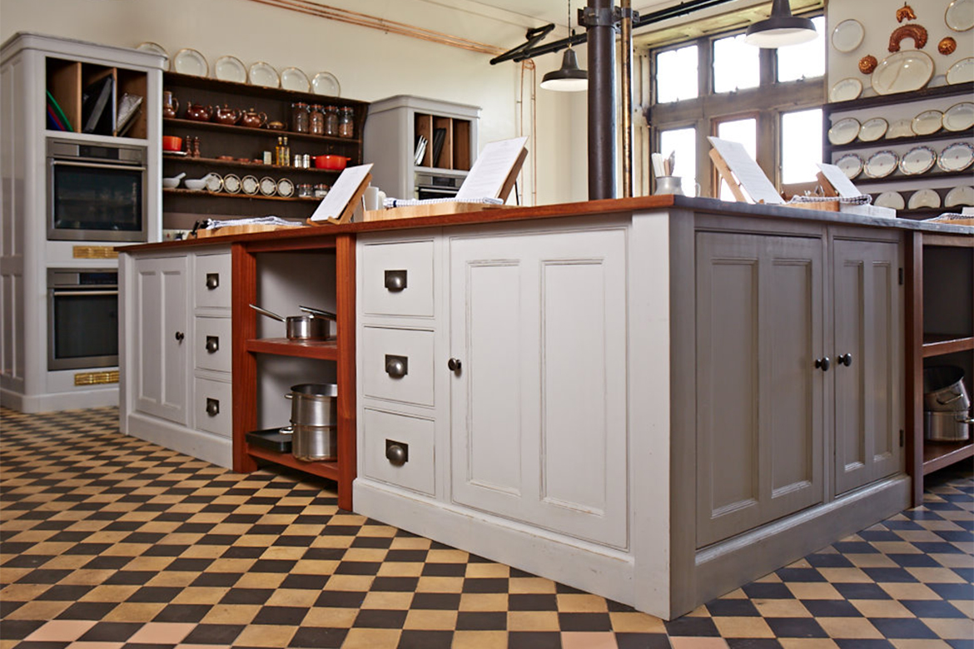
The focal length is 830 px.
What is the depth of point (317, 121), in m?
7.324
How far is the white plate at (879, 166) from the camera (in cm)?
709.4
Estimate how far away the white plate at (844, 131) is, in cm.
732.8
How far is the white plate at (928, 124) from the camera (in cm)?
688.7
